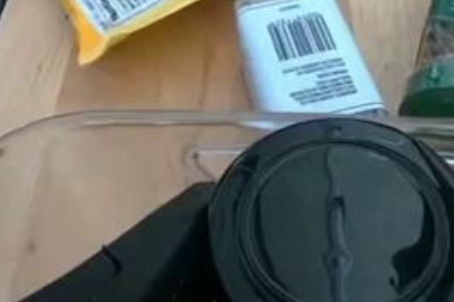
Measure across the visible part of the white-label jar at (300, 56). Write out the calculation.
Physical size ~ 4.3 cm
Edges: (245, 69), (355, 44)
Size in pixels = sqrt((355 - 245)**2 + (69 - 44)**2) = 113 px
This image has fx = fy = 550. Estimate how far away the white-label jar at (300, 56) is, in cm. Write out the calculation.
Depth = focal length * physical size / size in pixels = 550 * 4.3 / 113 = 20.9 cm
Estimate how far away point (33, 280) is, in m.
0.201
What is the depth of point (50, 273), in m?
0.202
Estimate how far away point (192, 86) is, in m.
0.256
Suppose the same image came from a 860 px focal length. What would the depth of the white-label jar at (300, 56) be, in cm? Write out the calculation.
Depth = focal length * physical size / size in pixels = 860 * 4.3 / 113 = 32.7 cm
